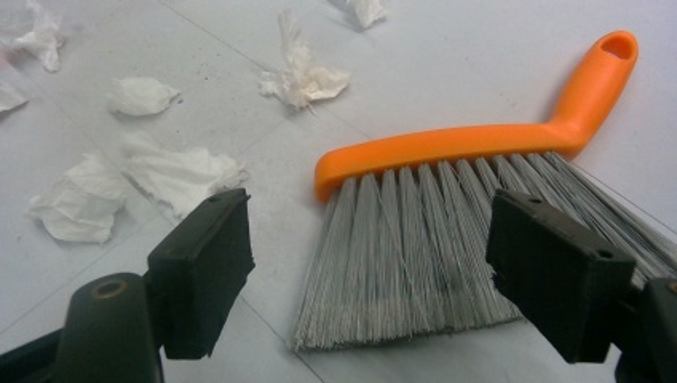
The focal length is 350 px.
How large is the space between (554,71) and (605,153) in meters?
0.061

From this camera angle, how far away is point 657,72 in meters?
0.200

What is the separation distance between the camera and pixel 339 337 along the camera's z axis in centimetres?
11.4

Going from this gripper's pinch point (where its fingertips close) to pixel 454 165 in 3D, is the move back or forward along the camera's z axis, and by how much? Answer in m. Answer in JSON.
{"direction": "forward", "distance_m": 0.034}

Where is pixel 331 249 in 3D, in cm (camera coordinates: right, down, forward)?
(-0.2, 2.2, 13.1)

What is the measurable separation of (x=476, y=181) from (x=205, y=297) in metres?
0.113

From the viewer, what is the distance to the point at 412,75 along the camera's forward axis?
196 mm

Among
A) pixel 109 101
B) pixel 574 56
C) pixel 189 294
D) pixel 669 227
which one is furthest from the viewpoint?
pixel 574 56

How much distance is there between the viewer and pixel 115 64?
0.649 ft

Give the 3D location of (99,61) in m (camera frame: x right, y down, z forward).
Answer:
(-0.137, -0.075, 0.199)

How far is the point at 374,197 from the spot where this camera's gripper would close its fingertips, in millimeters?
26

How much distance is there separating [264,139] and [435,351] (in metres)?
0.117

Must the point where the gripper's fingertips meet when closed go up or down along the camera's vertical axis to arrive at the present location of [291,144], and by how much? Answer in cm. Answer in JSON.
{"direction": "up", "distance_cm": 2.9}

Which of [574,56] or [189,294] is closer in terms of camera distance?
[189,294]

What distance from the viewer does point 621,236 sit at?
4.26 inches

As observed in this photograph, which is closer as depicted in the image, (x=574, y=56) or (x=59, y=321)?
(x=59, y=321)

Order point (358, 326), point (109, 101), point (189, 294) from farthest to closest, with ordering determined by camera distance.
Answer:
point (109, 101)
point (358, 326)
point (189, 294)

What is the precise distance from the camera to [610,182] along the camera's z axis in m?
0.158

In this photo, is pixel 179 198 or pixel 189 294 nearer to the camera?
pixel 189 294

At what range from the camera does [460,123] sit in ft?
0.580

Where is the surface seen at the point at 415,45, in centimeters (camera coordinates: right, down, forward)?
(4.8, -8.9, 21.1)

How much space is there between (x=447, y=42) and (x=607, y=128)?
0.326ft

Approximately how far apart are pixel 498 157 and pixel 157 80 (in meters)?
0.176

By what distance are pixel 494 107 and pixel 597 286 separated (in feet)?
0.459

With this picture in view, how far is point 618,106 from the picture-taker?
0.607 feet

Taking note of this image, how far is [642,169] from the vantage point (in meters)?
0.163

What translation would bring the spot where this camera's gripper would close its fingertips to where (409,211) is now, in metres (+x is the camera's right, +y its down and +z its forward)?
(0.019, 0.001, 0.021)
